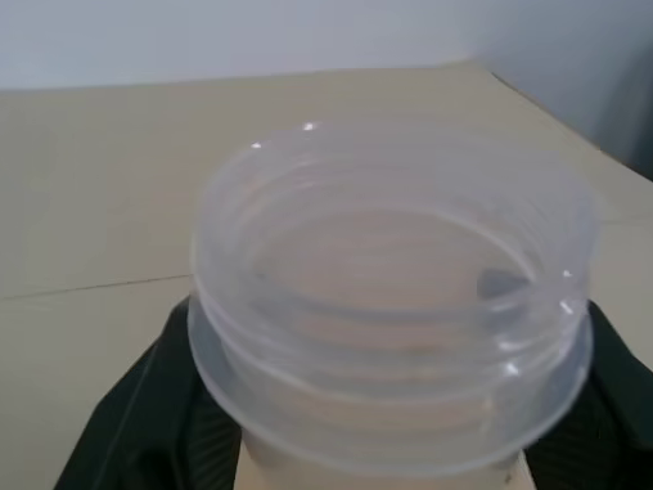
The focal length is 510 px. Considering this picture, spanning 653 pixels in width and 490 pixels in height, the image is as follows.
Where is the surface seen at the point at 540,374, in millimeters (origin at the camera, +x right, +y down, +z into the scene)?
(28, 17, 64)

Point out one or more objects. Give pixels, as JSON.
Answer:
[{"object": "flask", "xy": [391, 329]}]

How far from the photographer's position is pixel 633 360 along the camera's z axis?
66 millimetres

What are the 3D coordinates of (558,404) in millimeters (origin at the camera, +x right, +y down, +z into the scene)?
(31, 21, 65)

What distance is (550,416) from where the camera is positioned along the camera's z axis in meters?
0.07

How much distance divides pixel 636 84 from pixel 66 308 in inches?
32.96

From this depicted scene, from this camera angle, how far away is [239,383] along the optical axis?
0.06 metres

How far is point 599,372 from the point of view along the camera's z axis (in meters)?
0.06

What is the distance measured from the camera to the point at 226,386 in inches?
2.54

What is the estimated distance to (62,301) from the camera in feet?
0.85

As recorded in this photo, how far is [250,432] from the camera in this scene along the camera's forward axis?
0.07m

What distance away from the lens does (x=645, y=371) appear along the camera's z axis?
0.07 metres
